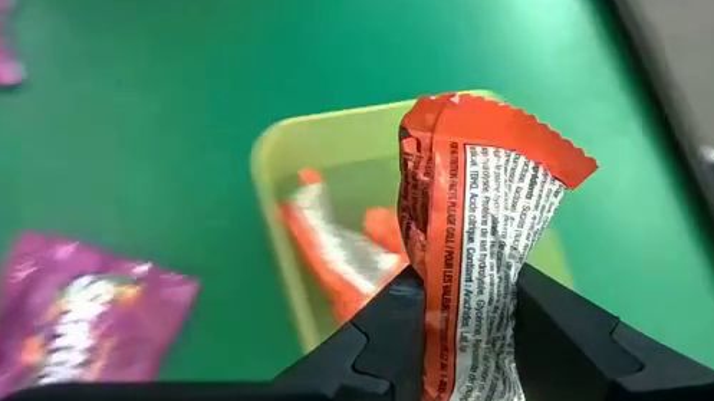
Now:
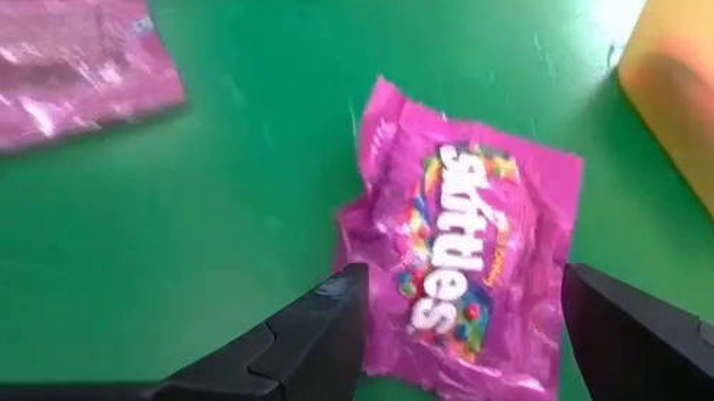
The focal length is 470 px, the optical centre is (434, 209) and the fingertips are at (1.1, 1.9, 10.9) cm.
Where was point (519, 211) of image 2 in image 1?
[124, 330]
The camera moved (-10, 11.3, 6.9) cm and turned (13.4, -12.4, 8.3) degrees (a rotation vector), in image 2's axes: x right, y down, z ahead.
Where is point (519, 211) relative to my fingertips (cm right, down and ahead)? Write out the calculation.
Match in image 1: (124, 330)
Lens distortion: small
Corrected for the turn = (124, 330) rotated by (-13.4, 12.4, -8.3) degrees = (259, 474)
Disparity in y = 474 - 211 = 263 px
Pixels from centre = 474 - 209 = 265 px
Depth = (focal length * move down - pixels from centre * move ahead) / disparity = (470 * 11.3 - 265 * 6.9) / 263 = (5311 - 1828.5) / 263 = 3482.5 / 263 = 13.2 cm
Right of the camera = (x - centre x) * depth / focal length = (519 - 434) * 13.2 / 470 = 2.4 cm
Down from the camera = (y - centre y) * depth / focal length = (211 - 209) * 13.2 / 470 = 0.1 cm
Offset = (right, down, depth) - fingertips = (2.4, 0.1, 13.2) - (1.1, 1.9, 10.9) = (1.3, -1.8, 2.3) cm
Would closing now pinch that exact spot? no
